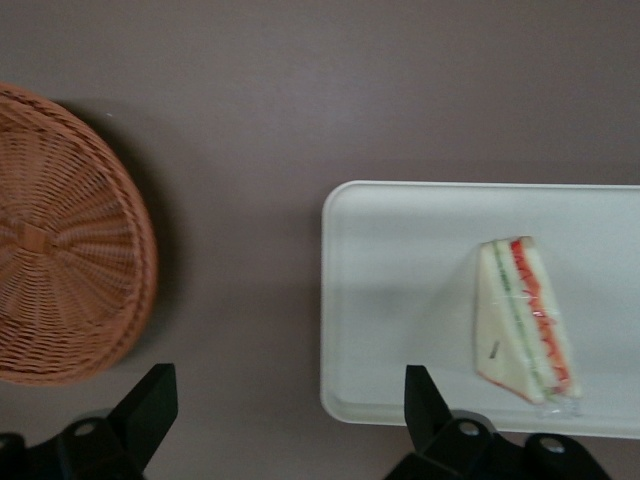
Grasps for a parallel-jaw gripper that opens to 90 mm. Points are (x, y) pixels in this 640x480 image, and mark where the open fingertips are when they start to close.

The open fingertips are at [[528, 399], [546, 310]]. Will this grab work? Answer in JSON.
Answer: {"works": false, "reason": "slips"}

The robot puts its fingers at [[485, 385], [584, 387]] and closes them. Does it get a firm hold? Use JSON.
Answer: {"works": true}

